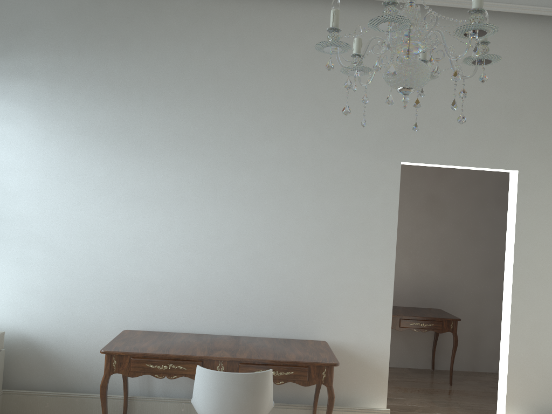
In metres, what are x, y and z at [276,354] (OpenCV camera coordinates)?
(0.01, 0.92, 2.99)

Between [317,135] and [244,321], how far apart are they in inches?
57.9

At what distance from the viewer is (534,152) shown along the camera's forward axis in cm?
363

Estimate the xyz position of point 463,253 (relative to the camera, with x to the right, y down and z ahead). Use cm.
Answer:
(206, 51, 524)

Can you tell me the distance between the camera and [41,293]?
135 inches

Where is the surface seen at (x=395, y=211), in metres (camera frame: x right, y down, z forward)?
(0.90, 0.03, 3.58)

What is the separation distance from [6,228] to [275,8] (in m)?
2.53

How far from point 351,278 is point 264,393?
4.19 feet

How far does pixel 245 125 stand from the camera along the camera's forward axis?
3536 millimetres

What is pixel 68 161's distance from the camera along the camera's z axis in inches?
137

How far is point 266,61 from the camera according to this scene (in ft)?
11.7

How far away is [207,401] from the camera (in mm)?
2481

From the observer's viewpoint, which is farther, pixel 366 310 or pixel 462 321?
pixel 462 321

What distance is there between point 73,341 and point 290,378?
1.65 metres

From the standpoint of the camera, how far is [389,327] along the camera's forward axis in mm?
3551

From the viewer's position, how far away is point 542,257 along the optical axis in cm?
362

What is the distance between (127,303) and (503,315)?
285 centimetres

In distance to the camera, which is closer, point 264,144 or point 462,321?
point 264,144

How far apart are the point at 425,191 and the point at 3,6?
423 cm

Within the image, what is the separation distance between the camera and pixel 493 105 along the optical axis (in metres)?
3.63
